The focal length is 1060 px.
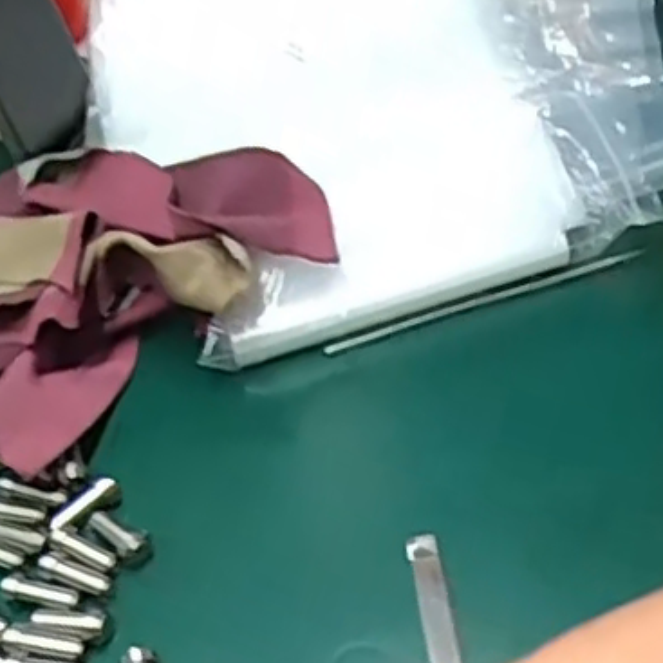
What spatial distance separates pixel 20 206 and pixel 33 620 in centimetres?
21.4

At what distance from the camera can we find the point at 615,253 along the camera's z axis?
0.464 metres

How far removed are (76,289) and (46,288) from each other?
1.2 centimetres

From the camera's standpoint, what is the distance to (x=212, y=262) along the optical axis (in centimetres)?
43.3

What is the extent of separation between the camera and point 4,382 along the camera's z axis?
1.356ft

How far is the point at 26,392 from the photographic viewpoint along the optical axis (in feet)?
1.375

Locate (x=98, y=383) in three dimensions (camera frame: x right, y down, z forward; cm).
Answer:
(-9.6, 2.3, 45.3)

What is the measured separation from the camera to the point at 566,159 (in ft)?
1.597

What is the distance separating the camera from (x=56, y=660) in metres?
0.356

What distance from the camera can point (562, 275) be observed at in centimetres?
46.5

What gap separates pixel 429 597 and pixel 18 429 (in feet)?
0.548

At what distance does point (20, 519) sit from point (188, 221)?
13.5cm

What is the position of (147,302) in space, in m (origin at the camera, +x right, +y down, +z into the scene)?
(-0.080, -0.012, 0.480)

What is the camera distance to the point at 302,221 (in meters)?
0.468

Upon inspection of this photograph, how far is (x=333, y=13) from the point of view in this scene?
0.650 meters

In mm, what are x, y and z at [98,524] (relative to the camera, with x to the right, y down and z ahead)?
(-86, 73, 400)
